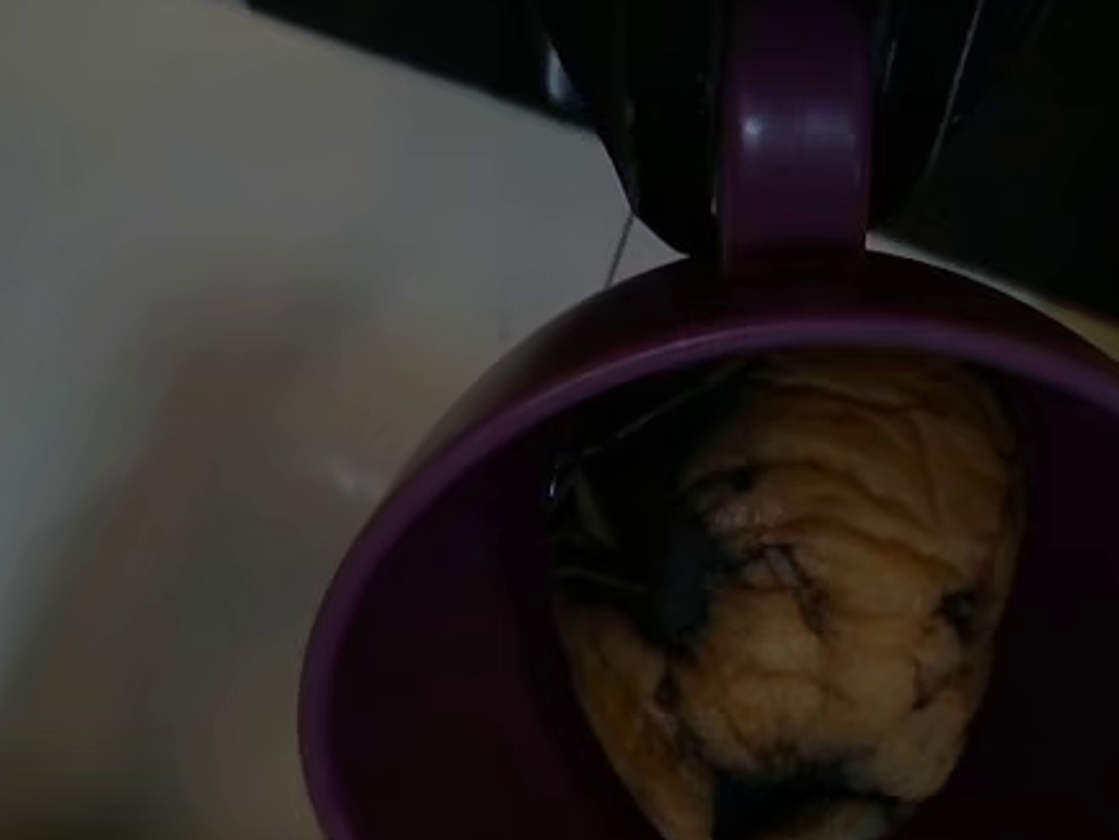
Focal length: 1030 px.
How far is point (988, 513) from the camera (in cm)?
12.0
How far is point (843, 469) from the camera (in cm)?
11.5
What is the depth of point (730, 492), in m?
0.116
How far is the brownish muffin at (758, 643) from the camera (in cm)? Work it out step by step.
Real size ≈ 6.4 cm
Endpoints: (610, 760), (1012, 443)
Apparent size = √((1012 - 610)² + (760 - 443)²) = 512 px
Distance = focal length × real size / apparent size = 1030 × 6.4 / 512 = 12.9 cm
